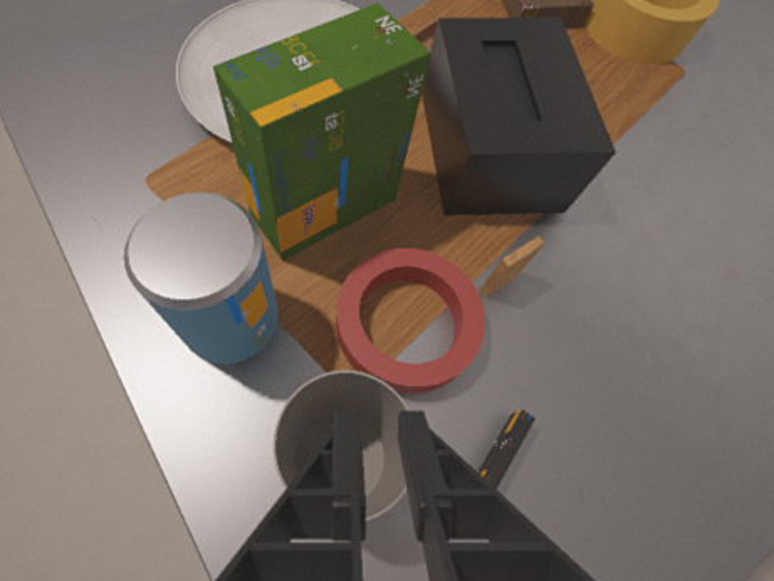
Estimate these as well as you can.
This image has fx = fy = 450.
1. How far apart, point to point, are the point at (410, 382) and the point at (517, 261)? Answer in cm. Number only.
11.4
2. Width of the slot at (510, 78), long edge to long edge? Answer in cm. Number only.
3.0
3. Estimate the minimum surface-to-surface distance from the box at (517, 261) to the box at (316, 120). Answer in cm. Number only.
10.7
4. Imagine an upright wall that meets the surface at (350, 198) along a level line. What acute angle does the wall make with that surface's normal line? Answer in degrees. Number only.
90
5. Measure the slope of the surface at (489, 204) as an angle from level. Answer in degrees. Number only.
90
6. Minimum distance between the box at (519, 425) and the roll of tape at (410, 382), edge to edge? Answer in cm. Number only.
4.5
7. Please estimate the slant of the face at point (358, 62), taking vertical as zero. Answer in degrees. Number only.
90
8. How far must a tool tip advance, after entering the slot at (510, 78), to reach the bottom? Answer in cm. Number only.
0.5
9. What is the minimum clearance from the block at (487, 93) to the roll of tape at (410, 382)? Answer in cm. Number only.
5.6
